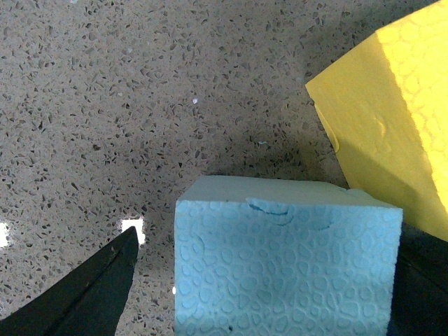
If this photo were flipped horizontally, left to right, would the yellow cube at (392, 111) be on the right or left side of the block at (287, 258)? left
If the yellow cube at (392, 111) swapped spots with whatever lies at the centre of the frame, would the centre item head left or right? right
